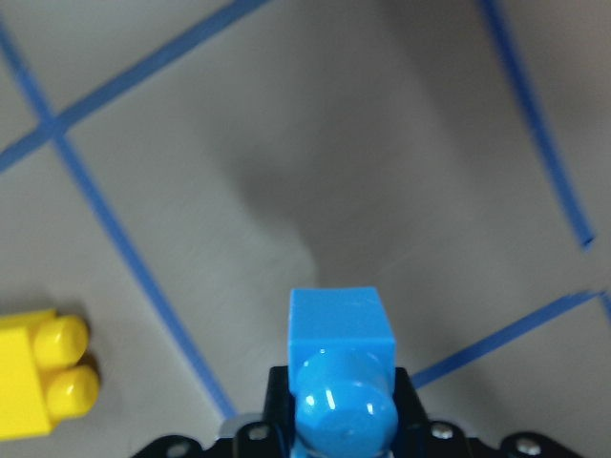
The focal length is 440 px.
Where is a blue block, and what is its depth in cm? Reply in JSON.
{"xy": [342, 345], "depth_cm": 13.0}
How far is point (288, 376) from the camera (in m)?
0.143
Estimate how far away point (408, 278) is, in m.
0.277
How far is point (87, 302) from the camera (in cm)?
29.1
